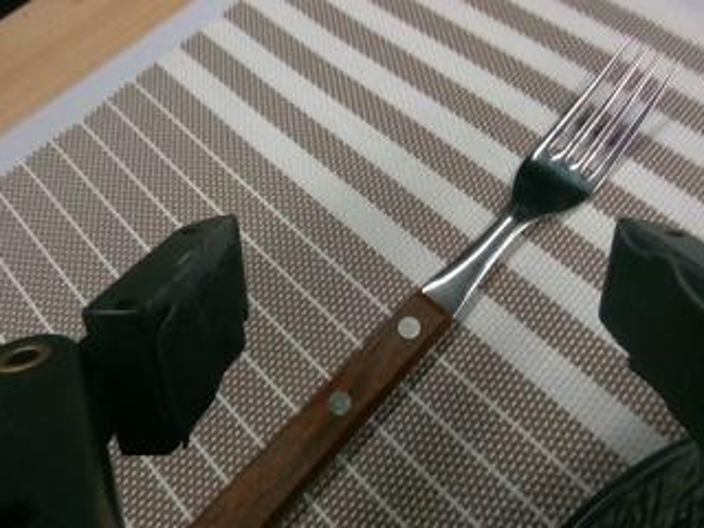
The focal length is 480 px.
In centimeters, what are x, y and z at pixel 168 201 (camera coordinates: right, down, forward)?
(-6.5, -2.2, 17.5)

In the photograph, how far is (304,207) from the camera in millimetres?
165

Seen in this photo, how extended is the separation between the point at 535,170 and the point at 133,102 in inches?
6.24

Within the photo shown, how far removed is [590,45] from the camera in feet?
0.567

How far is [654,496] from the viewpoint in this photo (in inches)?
4.06

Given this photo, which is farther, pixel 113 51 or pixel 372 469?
pixel 113 51

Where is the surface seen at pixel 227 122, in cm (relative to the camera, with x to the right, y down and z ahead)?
(-4.7, -5.4, 18.6)

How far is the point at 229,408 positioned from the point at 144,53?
0.516ft

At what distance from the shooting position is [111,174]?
0.185 m

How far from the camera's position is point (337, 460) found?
0.130 metres

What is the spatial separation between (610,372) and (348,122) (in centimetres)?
12.1

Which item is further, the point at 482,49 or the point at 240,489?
the point at 482,49

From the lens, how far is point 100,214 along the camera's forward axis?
0.178 metres

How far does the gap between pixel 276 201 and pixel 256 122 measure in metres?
0.037

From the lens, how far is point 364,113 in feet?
0.580

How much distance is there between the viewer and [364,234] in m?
0.157

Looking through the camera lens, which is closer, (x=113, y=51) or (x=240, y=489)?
(x=240, y=489)

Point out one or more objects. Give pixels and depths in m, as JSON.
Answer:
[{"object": "fork", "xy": [443, 298], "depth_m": 0.140}, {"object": "striped placemat", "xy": [289, 141], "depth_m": 0.177}]
